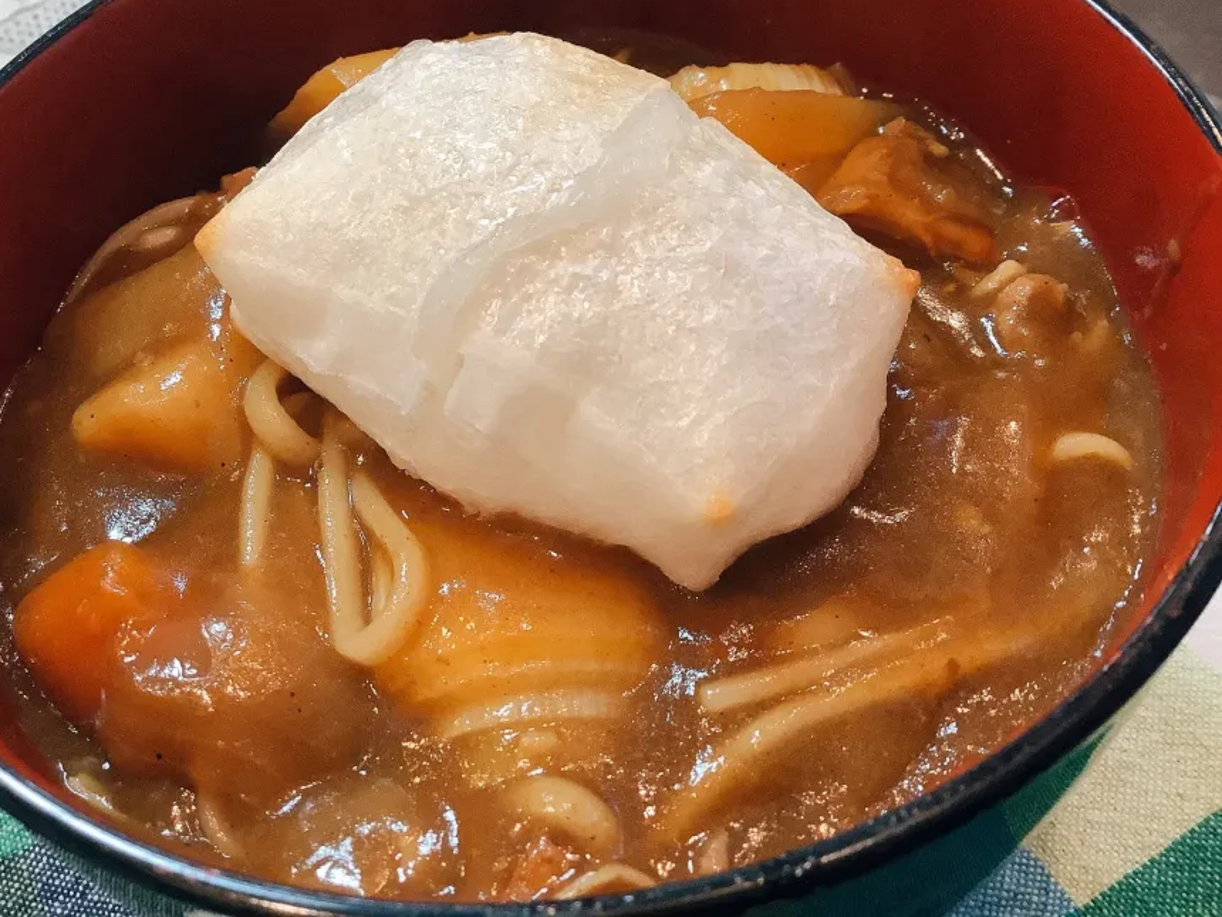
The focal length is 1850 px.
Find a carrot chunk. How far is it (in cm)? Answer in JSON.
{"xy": [87, 621], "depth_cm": 17.9}
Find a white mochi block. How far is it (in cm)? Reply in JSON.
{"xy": [567, 302], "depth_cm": 17.2}
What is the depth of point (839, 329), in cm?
17.6
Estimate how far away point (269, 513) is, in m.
0.189
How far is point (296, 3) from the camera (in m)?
0.230
